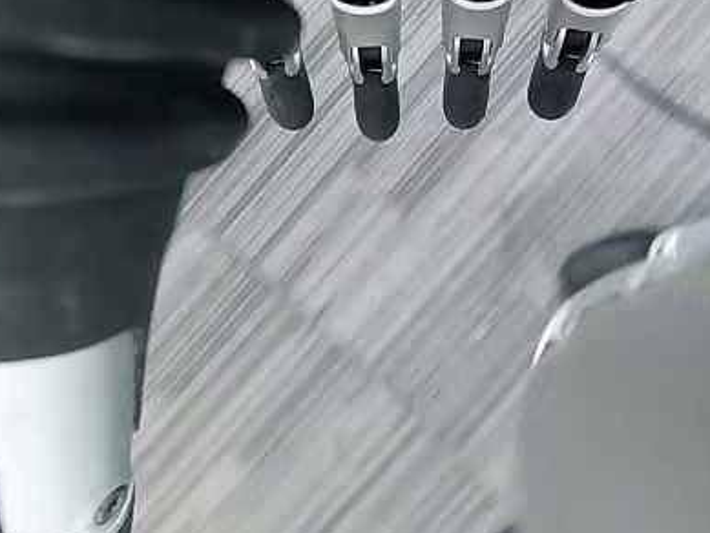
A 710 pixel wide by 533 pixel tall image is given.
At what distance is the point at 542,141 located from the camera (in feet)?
1.956

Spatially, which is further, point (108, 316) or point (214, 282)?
point (214, 282)

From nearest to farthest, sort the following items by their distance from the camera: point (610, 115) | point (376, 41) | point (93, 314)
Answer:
point (93, 314) → point (376, 41) → point (610, 115)

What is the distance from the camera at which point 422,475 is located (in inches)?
23.87

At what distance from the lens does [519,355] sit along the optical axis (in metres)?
0.596

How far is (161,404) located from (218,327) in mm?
105

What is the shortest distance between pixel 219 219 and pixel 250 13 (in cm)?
58.3

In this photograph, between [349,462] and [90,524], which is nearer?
[90,524]

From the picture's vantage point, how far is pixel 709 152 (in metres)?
0.584

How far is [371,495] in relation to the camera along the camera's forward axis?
0.611m

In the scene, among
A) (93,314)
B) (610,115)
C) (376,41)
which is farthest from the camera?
(610,115)

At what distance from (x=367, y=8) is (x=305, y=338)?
0.497 meters

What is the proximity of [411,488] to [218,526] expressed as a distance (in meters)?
0.212

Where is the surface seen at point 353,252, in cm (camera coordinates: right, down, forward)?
(-0.2, -1.5, 61.3)

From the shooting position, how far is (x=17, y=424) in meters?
0.064

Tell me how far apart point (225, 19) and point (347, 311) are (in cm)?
55.8

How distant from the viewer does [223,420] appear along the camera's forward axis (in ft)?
2.051

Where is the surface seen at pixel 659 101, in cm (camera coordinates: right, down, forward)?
(31.3, -17.0, 58.8)

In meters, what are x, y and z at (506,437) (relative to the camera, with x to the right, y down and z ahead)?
(0.156, 0.176, 0.598)

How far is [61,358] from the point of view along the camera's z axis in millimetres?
63

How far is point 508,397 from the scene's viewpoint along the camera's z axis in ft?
1.960

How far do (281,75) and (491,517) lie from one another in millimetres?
569

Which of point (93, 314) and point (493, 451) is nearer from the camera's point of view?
point (93, 314)
